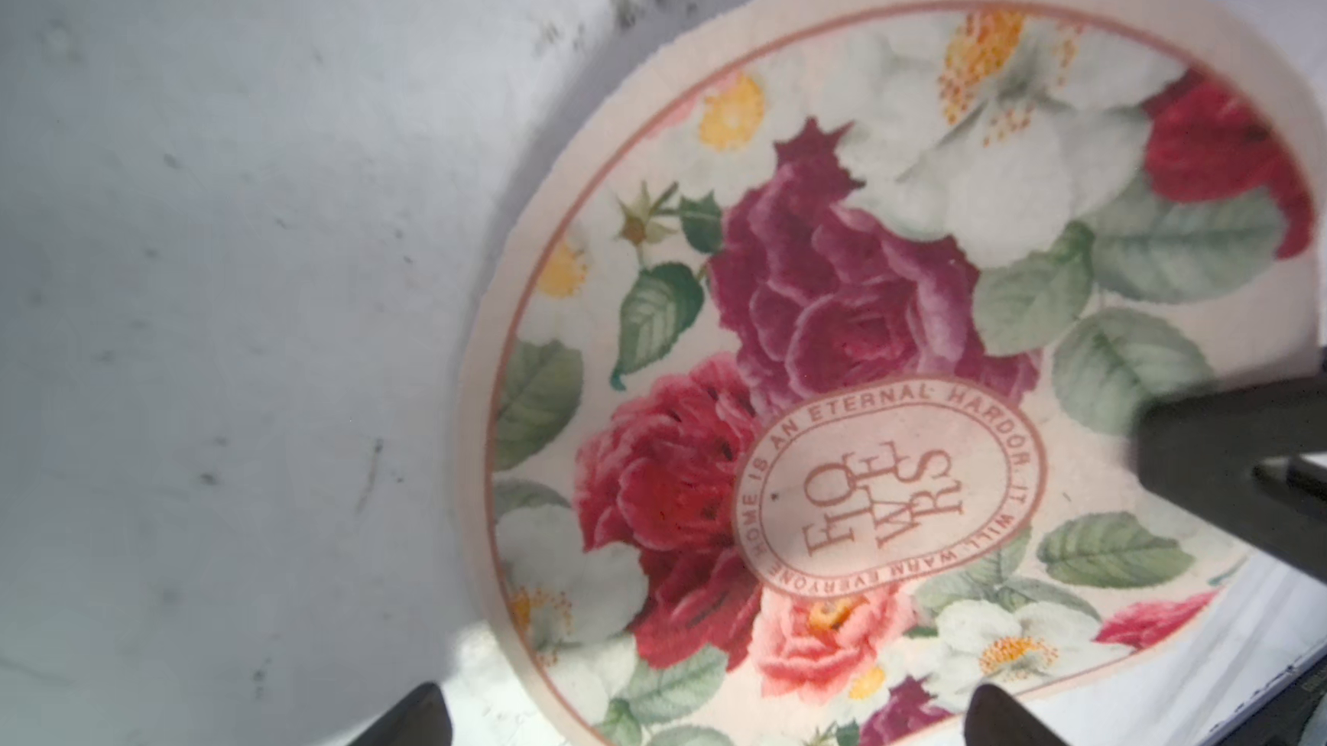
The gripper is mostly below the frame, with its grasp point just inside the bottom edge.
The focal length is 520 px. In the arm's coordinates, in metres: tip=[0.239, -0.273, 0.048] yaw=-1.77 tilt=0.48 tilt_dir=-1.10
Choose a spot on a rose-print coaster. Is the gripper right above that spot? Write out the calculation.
Rose-print coaster: at (927, 216)
Where the gripper would land: (681, 646)
Error right in the picture ≈ 0.039 m
Error up in the picture ≈ 0.083 m
Picture right, in the arm's axes = (cos(yaw), sin(yaw)) = (cos(-1.77), sin(-1.77)) = (-0.198, -0.980)
Picture up, in the arm's axes = (-sin(yaw), cos(yaw)) = (0.980, -0.198)
Move = error right · picture right + error up · picture up = 0.039 · (-0.198, -0.980) + 0.083 · (0.980, -0.198) = (0.074, -0.055) m
Goal = tip + move = (0.239, -0.273) + (0.074, -0.055) = (0.313, -0.328) m
Length of the move = √(0.074² + (-0.055)²) = 0.092 m
Lined up (within 0.02 m)? 0.092 ≥ 0.02, so no
